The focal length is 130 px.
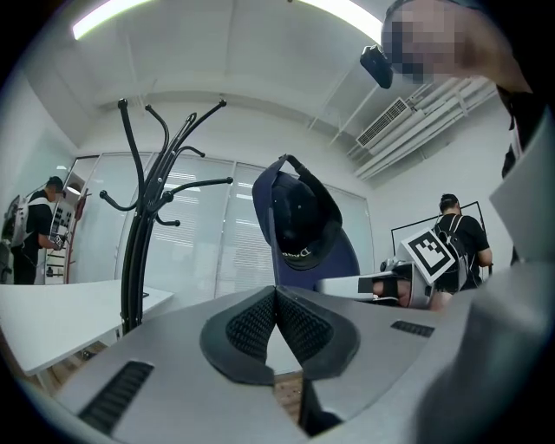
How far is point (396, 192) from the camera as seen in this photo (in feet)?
5.380

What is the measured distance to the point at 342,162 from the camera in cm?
201.0

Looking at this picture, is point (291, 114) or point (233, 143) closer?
point (233, 143)

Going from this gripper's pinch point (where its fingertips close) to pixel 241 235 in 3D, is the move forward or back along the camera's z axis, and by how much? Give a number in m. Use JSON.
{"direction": "forward", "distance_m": 1.128}

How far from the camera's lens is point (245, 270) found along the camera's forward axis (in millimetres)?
1164

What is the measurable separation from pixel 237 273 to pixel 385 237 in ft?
7.308

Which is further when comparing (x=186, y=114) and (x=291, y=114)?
(x=291, y=114)

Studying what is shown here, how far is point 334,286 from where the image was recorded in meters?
0.150

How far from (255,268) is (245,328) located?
3.941 feet

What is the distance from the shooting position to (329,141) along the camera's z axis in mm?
2059

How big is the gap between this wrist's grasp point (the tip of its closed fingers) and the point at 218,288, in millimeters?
1223

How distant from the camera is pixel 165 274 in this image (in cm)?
92.7

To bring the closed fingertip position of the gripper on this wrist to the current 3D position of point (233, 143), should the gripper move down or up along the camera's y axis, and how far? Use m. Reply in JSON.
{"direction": "up", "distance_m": 1.035}

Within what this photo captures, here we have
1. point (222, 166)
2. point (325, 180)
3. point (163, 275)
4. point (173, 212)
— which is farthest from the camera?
point (325, 180)

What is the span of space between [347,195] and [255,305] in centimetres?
208.6

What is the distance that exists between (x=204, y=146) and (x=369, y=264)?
273.4cm

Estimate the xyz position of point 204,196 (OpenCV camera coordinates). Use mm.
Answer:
(-741, -246, 1229)

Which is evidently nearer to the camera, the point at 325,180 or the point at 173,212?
the point at 173,212

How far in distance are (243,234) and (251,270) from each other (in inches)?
13.82

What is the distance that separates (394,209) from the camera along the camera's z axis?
167.1 centimetres

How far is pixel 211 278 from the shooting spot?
1058 millimetres

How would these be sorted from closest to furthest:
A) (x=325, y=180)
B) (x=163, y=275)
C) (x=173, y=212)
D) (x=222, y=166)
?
(x=163, y=275)
(x=173, y=212)
(x=222, y=166)
(x=325, y=180)

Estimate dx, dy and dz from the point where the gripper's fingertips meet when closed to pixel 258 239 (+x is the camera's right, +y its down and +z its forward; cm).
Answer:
(-18.3, 13.7, 116.0)

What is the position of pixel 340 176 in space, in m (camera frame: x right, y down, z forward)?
(1.000, -0.692, 1.879)

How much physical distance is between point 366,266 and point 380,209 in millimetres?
1054

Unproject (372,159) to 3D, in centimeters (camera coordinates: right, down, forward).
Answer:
(149.2, -94.4, 166.6)

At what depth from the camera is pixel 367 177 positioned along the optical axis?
6.344ft
